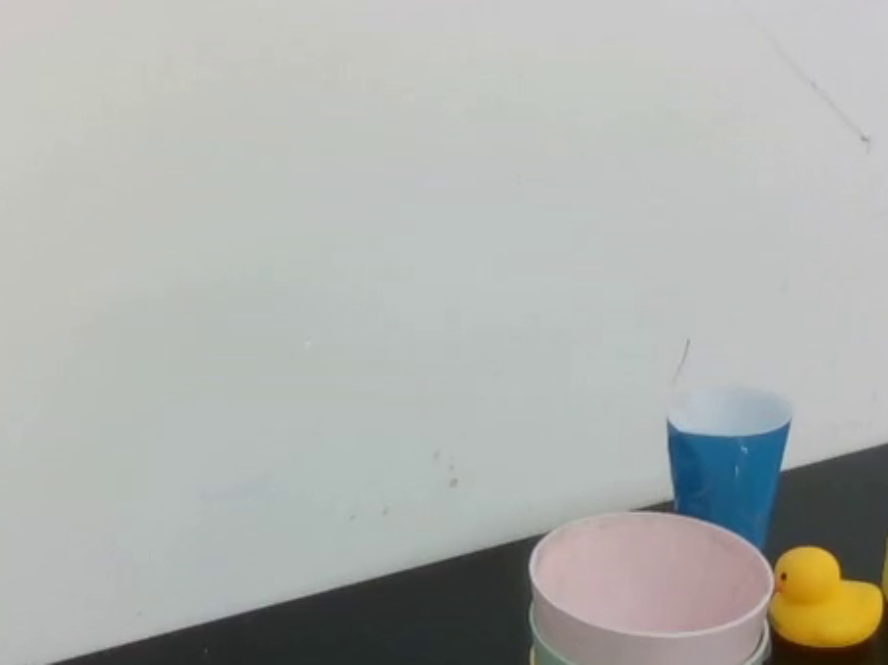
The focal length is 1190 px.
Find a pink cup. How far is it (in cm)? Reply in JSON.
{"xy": [658, 597], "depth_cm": 44.2}
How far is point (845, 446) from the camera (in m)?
0.78
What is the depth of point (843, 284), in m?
0.72
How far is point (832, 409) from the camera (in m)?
0.76
